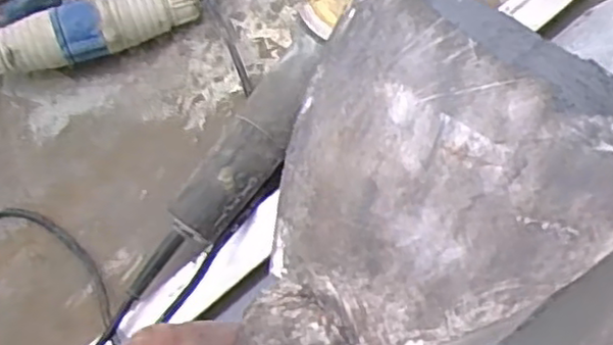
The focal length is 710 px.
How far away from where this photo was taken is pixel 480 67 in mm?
184

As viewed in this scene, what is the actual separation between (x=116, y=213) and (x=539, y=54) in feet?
1.69

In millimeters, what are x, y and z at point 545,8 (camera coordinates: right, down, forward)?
(215, -147, 640)

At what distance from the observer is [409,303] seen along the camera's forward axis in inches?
7.10

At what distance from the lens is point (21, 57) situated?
0.62m

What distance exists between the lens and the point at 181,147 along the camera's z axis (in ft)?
2.11

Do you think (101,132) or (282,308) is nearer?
(282,308)

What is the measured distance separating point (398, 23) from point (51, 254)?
50.8 cm

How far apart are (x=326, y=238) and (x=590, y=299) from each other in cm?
8.5

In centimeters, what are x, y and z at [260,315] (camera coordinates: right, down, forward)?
(-1.2, 3.7, 18.6)

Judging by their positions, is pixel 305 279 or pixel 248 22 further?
pixel 248 22

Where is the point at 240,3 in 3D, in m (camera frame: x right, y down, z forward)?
(-0.063, -0.161, 0.677)

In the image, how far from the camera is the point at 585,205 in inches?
6.68

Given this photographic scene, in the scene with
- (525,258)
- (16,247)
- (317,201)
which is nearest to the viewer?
(525,258)

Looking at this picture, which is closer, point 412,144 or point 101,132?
point 412,144

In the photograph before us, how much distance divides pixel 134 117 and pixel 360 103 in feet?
1.61

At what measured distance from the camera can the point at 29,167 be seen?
64.8 centimetres

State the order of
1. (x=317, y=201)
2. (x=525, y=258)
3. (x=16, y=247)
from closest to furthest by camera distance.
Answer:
(x=525, y=258) → (x=317, y=201) → (x=16, y=247)

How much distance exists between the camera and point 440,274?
17.9cm

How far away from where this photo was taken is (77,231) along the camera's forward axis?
2.063 feet

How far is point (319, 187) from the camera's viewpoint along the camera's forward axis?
19.4 centimetres

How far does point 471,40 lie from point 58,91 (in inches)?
21.55

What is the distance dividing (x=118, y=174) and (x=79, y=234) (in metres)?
0.06
